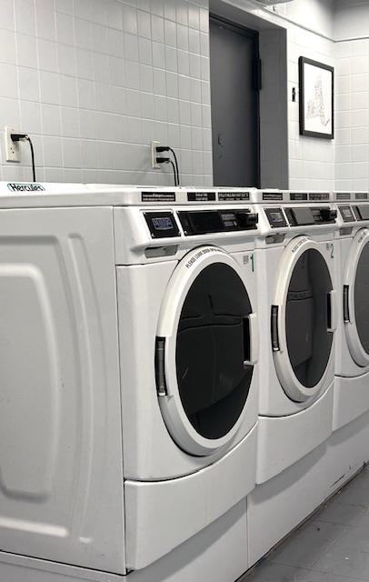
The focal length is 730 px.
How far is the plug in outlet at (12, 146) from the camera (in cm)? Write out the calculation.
Edge pixels: (11, 127), (12, 162)
Real size ≈ 13.6 cm
Size in pixels = √((12 − 11)² + (162 − 127)²) = 35 px
Depth = focal length × real size / size in pixels = 730 × 13.6 / 35 = 283.7 cm
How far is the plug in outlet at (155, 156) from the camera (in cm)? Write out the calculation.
Edge pixels: (155, 141), (155, 168)
Real size ≈ 13.9 cm
Size in pixels = 168 − 141 = 27 px
Depth = focal length × real size / size in pixels = 730 × 13.9 / 27 = 375.8 cm
